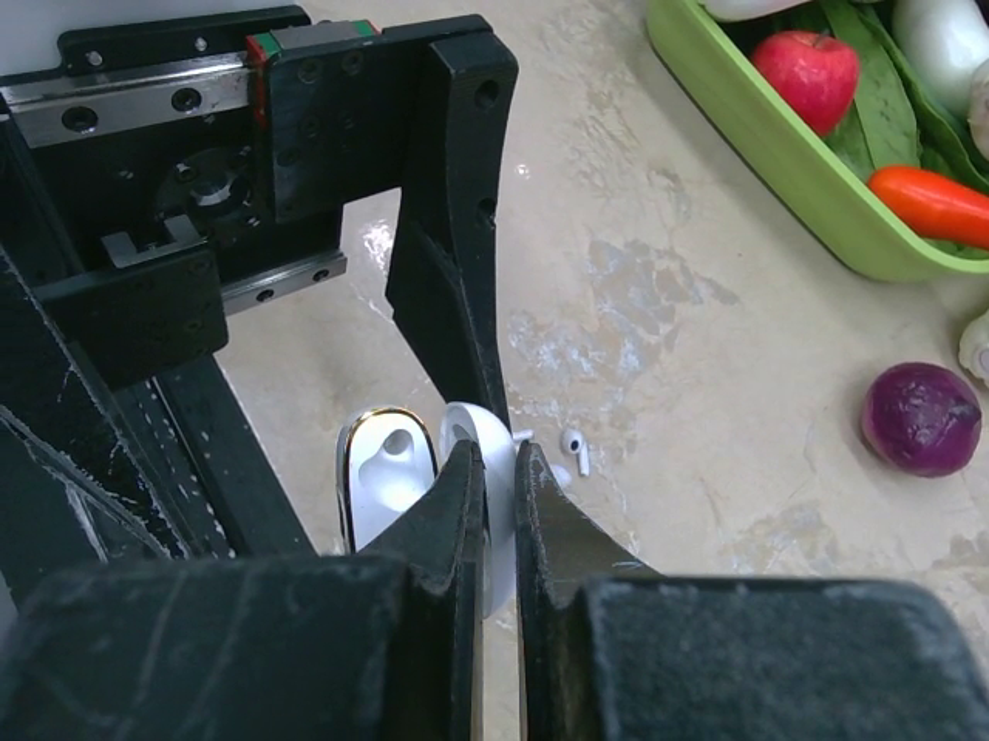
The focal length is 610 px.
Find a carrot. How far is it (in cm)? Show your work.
Location: (943, 209)
Opposite edges: (922, 237), (940, 174)
Span in the image = sqrt((940 - 922)**2 + (237 - 174)**2) = 66 px
Actual span ~ 4.1 cm
Distance = focal length * actual span / span in the image = 610 * 4.1 / 66 = 37.9 cm
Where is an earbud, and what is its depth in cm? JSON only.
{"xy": [572, 440], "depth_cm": 38.5}
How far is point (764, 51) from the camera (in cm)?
40.9
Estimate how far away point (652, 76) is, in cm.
48.2
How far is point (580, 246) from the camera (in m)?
0.437
